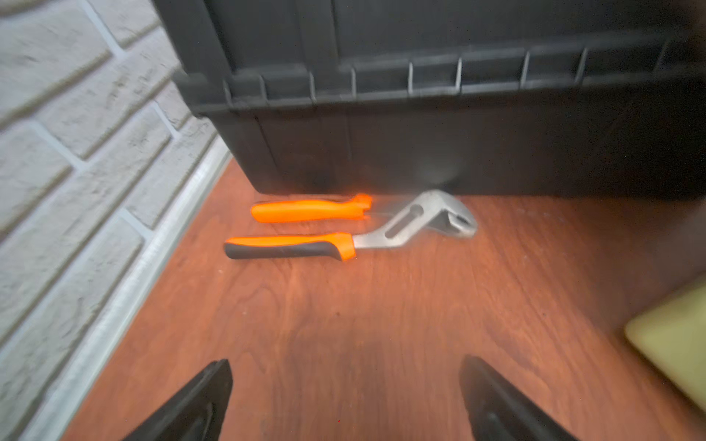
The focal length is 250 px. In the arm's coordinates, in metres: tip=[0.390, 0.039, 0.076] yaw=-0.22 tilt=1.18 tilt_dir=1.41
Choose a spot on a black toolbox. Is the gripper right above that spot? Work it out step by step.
Black toolbox: pixel (438, 115)
Spot straight below the gripper: (366, 396)
Offset right in the image ≈ 0.063 m
Offset up in the image ≈ 0.133 m
Image right, in the arm's axes = (cos(yaw), sin(yaw)) = (cos(-0.22), sin(-0.22)) = (0.976, -0.218)
Image up, in the arm's axes = (-sin(yaw), cos(yaw)) = (0.218, 0.976)
Move = offset right × image right + offset up × image up = 0.063 × (0.976, -0.218) + 0.133 × (0.218, 0.976) = (0.090, 0.116) m
Goal = tip + move = (0.390, 0.039) + (0.090, 0.116) = (0.480, 0.155) m
Distance to move = √(0.090² + 0.116²) = 0.147 m
Lined up (within 0.02 m)? 0.147 ≥ 0.02, so no
